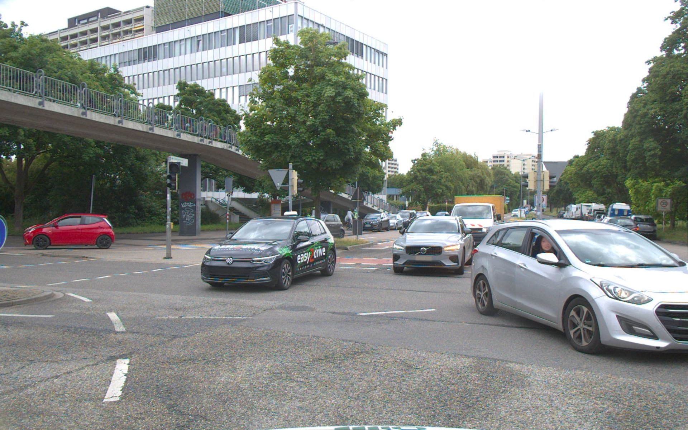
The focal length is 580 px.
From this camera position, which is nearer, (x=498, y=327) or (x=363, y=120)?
(x=498, y=327)

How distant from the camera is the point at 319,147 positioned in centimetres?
2455

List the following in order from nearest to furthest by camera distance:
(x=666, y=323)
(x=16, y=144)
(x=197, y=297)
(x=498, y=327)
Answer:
(x=666, y=323) < (x=498, y=327) < (x=197, y=297) < (x=16, y=144)

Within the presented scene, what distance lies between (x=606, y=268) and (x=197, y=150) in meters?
29.8

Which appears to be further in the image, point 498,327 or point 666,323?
point 498,327

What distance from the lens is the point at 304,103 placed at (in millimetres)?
23252

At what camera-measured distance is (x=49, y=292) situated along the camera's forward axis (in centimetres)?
1058

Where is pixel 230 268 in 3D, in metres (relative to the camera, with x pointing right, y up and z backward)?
(-2.40, -1.09, -11.65)

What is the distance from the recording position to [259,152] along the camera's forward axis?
24.8 metres

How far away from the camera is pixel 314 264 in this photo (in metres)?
13.2

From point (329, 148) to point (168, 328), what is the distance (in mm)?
17429

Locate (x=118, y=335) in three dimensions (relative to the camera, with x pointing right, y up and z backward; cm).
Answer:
(-293, -149, -734)

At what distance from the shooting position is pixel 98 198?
3961cm

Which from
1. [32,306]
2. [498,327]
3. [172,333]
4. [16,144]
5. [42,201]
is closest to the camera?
[172,333]

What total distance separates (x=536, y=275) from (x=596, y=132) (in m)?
67.2

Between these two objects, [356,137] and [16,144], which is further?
[16,144]

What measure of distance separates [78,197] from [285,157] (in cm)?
2236

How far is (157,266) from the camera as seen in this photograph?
17.1 metres

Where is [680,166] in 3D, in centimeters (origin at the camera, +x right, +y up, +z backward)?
(2125, 273, -3712)

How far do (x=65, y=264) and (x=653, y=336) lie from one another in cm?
1666

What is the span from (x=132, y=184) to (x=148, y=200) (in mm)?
3486

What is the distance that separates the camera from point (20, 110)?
2217cm

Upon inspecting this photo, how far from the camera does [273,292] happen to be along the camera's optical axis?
11.5 m
